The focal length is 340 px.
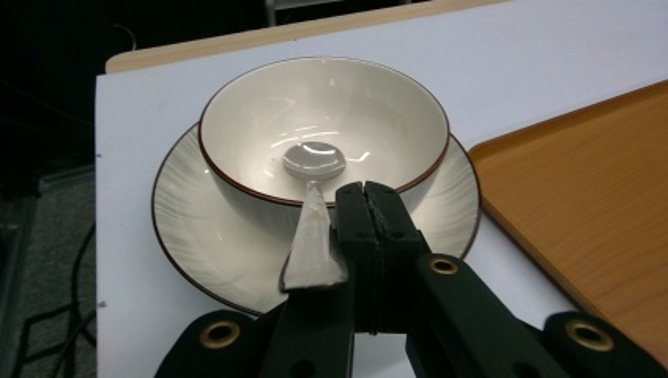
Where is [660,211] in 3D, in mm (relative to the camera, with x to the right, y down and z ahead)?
(211, 15, 219)

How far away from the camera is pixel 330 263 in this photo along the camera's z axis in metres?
0.072

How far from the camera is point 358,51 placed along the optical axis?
0.376 meters

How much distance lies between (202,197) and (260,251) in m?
0.051

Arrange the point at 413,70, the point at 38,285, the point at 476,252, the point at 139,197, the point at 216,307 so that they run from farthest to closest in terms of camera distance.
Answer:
the point at 38,285 → the point at 413,70 → the point at 139,197 → the point at 476,252 → the point at 216,307

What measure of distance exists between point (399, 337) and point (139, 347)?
125 mm

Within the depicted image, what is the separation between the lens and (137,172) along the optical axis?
0.243 m

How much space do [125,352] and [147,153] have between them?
14.7 centimetres

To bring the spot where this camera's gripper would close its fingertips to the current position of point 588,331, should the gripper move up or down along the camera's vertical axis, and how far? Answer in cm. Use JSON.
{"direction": "down", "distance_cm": 1.6}

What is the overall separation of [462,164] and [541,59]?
257 millimetres

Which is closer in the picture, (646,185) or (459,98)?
(646,185)

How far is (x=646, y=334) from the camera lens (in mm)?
164

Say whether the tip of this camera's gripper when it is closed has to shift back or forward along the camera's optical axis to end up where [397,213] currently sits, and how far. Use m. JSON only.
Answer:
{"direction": "back", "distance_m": 0.022}

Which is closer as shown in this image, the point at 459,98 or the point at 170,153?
the point at 170,153

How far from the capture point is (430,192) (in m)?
0.206

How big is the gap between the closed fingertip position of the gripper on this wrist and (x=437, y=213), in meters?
0.096

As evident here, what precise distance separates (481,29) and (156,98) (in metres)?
0.379

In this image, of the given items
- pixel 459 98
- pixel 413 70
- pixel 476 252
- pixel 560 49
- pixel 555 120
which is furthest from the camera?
pixel 560 49

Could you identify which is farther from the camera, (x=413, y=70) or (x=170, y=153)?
(x=413, y=70)

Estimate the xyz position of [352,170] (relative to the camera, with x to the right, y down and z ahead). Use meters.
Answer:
(0.011, -0.011, 0.203)

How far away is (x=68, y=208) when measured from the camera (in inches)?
42.20

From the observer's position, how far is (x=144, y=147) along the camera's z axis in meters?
0.262

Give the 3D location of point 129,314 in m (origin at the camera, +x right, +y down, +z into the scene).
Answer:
(-0.104, 0.064, 0.173)

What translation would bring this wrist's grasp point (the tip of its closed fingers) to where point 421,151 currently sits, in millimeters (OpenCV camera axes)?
(34, -26, 58)

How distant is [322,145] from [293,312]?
147mm

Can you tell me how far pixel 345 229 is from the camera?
0.083 metres

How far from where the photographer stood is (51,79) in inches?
40.44
